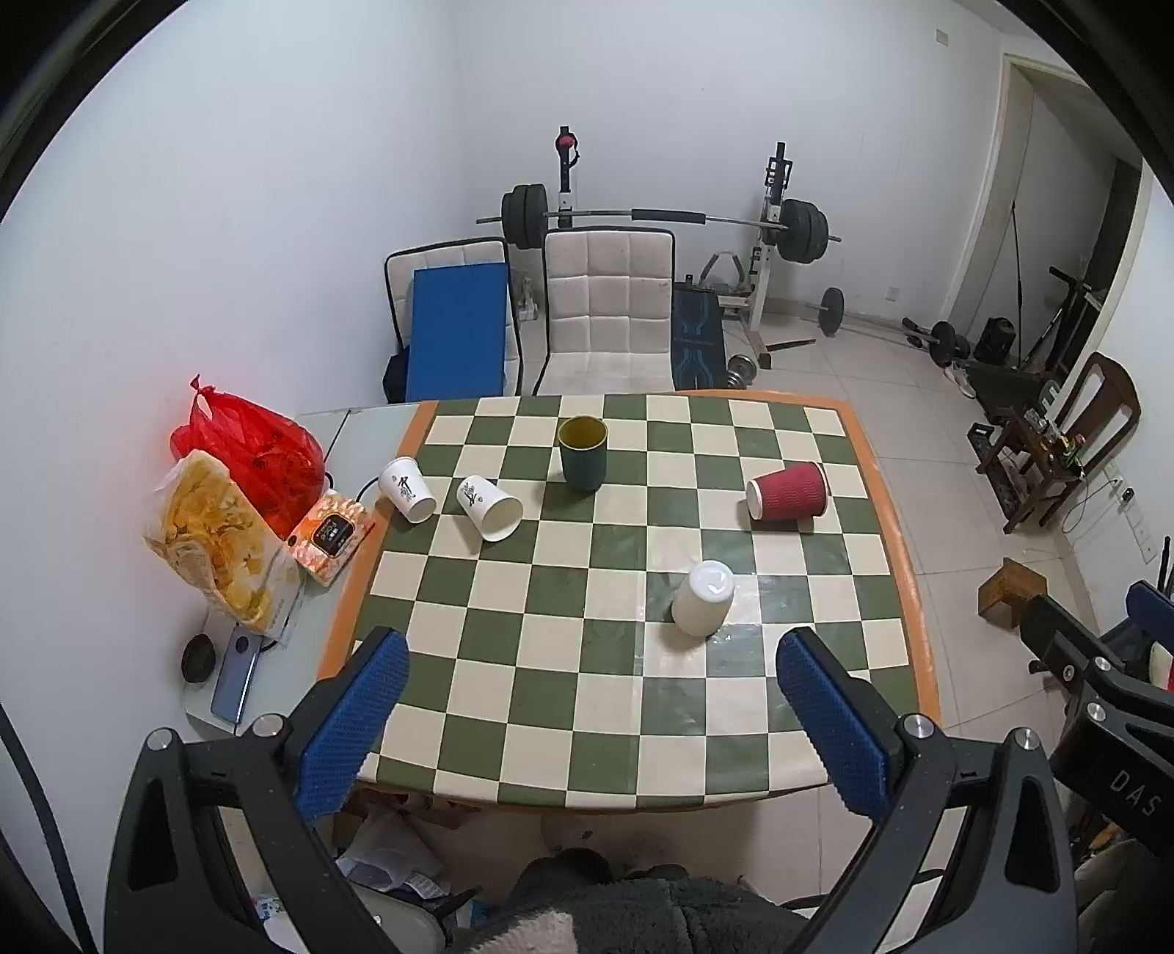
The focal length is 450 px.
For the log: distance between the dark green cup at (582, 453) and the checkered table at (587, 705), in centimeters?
33.9
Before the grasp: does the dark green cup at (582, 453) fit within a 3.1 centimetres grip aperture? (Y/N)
N
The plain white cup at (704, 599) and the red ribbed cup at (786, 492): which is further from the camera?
red ribbed cup
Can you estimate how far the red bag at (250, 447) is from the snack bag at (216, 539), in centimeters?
21.5
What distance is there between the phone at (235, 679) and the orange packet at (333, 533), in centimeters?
30.5
